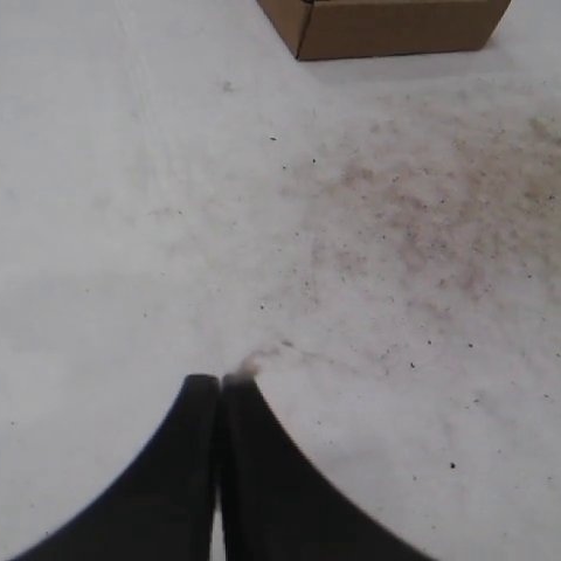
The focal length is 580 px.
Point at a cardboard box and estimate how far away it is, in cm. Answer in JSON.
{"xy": [317, 28], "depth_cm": 37.4}
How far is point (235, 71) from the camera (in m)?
0.372
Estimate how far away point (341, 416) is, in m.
0.221
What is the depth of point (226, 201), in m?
0.291
